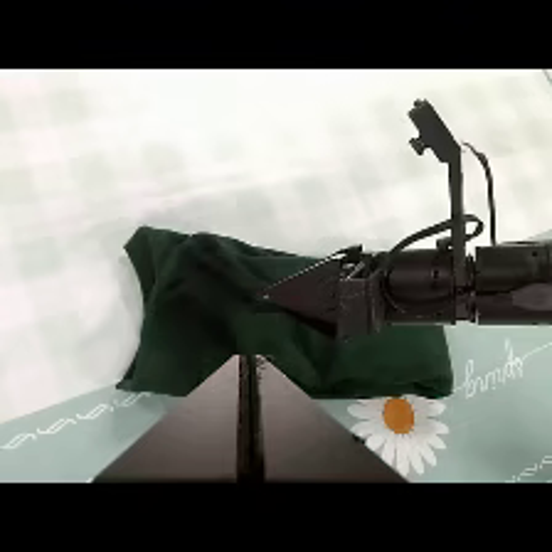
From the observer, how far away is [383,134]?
745mm

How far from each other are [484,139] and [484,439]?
402 millimetres

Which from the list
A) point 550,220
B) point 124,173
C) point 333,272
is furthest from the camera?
point 550,220

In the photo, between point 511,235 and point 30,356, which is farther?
point 511,235

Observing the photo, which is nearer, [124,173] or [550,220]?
[124,173]

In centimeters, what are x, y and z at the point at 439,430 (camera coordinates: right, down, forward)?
(19.7, 15.6, 63.8)

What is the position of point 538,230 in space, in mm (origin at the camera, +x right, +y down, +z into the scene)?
(370, -73, 780)

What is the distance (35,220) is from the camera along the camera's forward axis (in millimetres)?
565

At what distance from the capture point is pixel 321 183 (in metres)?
0.69

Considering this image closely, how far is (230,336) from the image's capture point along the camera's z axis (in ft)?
1.92

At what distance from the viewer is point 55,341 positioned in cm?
53.4

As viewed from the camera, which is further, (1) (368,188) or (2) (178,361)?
(1) (368,188)

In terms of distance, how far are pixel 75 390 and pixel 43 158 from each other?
23.4cm

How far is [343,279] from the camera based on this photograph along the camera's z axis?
18.34 inches

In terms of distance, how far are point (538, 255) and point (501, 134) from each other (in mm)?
434

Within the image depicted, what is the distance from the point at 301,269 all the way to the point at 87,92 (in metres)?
0.29

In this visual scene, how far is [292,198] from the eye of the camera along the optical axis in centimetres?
66.9

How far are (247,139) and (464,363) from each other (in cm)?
35.7

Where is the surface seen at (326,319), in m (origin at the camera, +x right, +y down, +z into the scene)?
(0.056, 0.027, 0.482)

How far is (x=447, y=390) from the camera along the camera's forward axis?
0.65 meters

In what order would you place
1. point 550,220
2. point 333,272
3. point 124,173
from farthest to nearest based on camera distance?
point 550,220 > point 124,173 > point 333,272

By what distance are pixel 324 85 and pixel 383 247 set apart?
0.732ft

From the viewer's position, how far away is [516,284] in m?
0.44
